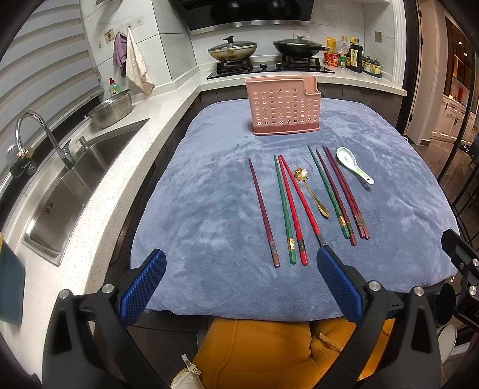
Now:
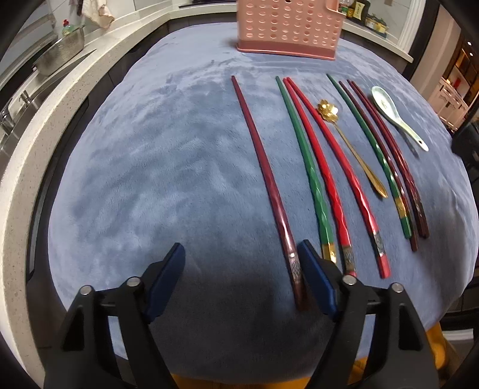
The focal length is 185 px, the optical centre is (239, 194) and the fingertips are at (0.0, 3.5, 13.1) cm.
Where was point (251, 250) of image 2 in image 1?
[254, 241]
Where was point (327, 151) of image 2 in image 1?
[296, 197]
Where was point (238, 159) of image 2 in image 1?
[250, 204]
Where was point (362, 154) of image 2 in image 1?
[319, 196]
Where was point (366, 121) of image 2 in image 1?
[327, 175]
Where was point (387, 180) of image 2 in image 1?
[334, 208]
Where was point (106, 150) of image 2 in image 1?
[182, 198]
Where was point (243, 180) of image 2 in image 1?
[252, 213]
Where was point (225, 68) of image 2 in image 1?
[245, 150]
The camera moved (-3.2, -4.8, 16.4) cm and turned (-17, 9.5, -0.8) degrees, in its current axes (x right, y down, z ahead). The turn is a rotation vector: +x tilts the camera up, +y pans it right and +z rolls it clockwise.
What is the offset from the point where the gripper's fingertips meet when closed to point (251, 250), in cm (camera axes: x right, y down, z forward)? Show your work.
Match in image 1: (254, 241)
Lens distortion: small
With the camera's turn undone = (254, 241) rotated by (17, -9.5, 0.8) degrees = (223, 185)
Shift in y = 185 - 250 = -65 px
Pixels from centre = 185 - 194 = -9 px
Depth = (focal length * move down - pixels from centre * move ahead) / shift = (185 * (-4.8) - (-9) * 16.4) / (-65) = (-888 - (-147.6)) / (-65) = -740.4 / (-65) = 11.4 cm
Right of the camera: about 0.7 cm
Down from the camera: about 3.6 cm
Offset = (right, down, depth) - fingertips = (0.7, 3.6, 11.4) - (0.0, 3.5, 13.1) = (0.7, 0.1, -1.7) cm
Between the fingers? yes
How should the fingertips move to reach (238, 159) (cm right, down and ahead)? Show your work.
Match in image 1: (250, 204)
Lens distortion: small
With the camera's turn undone = (250, 204) rotated by (17, -9.5, 0.8) degrees = (219, 148)
Shift in x = 219 - 238 = -19 px
Pixels from centre = 219 - 239 = -20 px
Depth = (focal length * move right - pixels from centre * move ahead) / shift = (185 * (-3.2) - (-20) * 16.4) / (-19) = (-592 - (-328)) / (-19) = -264 / (-19) = 13.9 cm
Right of the camera = (x - centre x) * depth / focal length = (238 - 239) * 13.9 / 185 = -0.1 cm
Down from the camera = (y - centre y) * depth / focal length = (159 - 194) * 13.9 / 185 = -2.6 cm
Offset = (right, down, depth) - fingertips = (-0.1, -2.6, 13.9) - (0.0, 3.5, 13.1) = (-0.1, -6.1, 0.8) cm
Between the fingers? no
